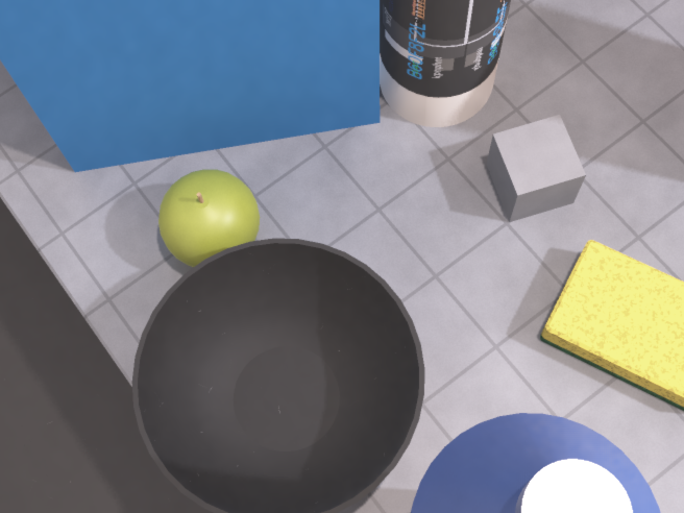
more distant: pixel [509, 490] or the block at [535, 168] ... The block at [535, 168].
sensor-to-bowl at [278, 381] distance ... 615 mm.
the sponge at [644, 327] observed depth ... 596 mm.
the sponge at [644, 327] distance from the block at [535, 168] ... 112 mm.
